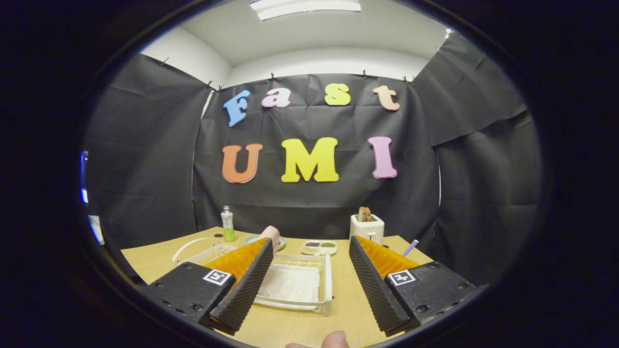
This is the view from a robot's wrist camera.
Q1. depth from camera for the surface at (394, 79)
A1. approximately 0.958 meters

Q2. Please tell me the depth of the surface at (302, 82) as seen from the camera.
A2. approximately 1.024 meters

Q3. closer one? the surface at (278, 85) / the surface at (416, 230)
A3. the surface at (416, 230)

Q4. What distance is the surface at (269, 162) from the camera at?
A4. approximately 0.946 meters

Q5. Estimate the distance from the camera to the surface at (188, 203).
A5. approximately 0.841 meters

